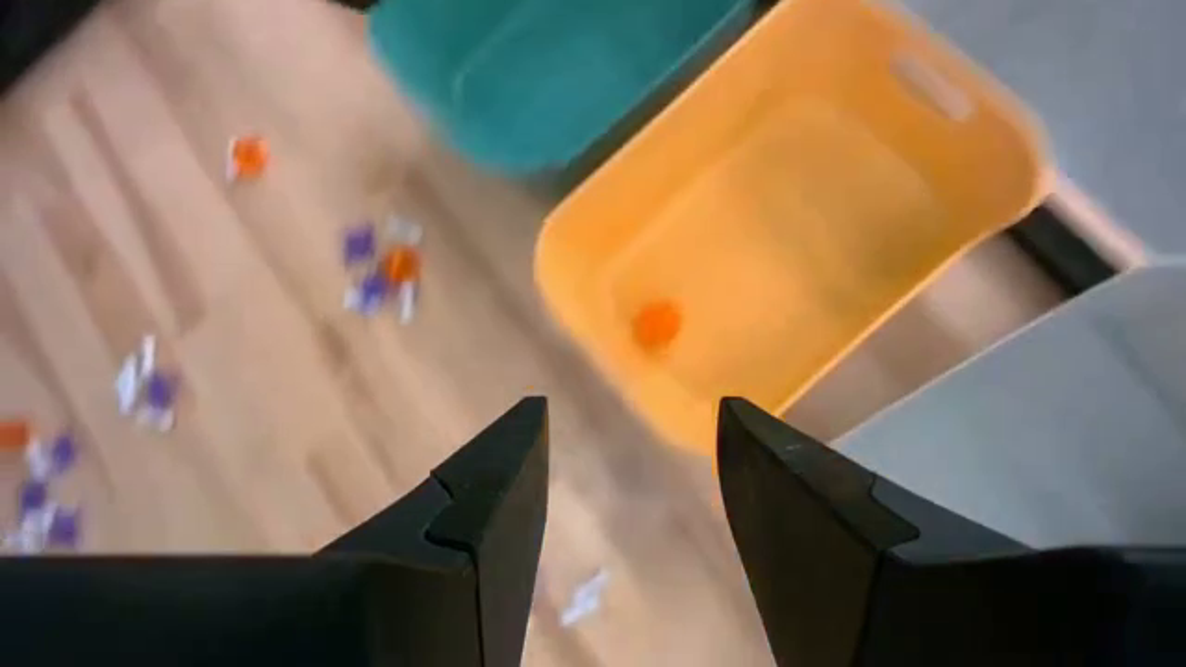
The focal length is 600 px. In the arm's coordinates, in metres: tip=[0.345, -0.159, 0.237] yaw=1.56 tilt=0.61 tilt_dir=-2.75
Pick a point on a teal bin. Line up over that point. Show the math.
Teal bin: at (532, 75)
Where the gripper would land: (717, 441)
Gap right in the picture: about -0.106 m
Gap up in the picture: about 0.231 m
Picture right, in the arm's axes = (cos(yaw), sin(yaw)) = (cos(1.56), sin(1.56)) = (0.011, 1.000)
Picture up, in the arm's axes = (-sin(yaw), cos(yaw)) = (-1.000, 0.011)
Move = gap right * picture right + gap up * picture up = -0.106 * (0.011, 1.000) + 0.231 * (-1.000, 0.011) = (-0.232, -0.103) m
Target = tip + move = (0.345, -0.159) + (-0.232, -0.103) = (0.113, -0.262) m
Length of the move = sqrt((-0.232)^2 + (-0.103)^2) = 0.254 m
Already lined up (within 0.02 m)? 0.254 >= 0.02, so no
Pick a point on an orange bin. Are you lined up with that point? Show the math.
Orange bin: at (838, 160)
Where the gripper would land: (717, 441)
Gap right in the picture: about 0.072 m
Gap up in the picture: about 0.155 m
Picture right, in the arm's axes = (cos(yaw), sin(yaw)) = (cos(1.56), sin(1.56)) = (0.011, 1.000)
Picture up, in the arm's axes = (-sin(yaw), cos(yaw)) = (-1.000, 0.011)
Move = gap right * picture right + gap up * picture up = 0.072 * (0.011, 1.000) + 0.155 * (-1.000, 0.011) = (-0.154, 0.074) m
Target = tip + move = (0.345, -0.159) + (-0.154, 0.074) = (0.191, -0.085) m
Length of the move = sqrt((-0.154)^2 + 0.074^2) = 0.171 m
Lined up (within 0.02 m)? 0.171 >= 0.02, so no
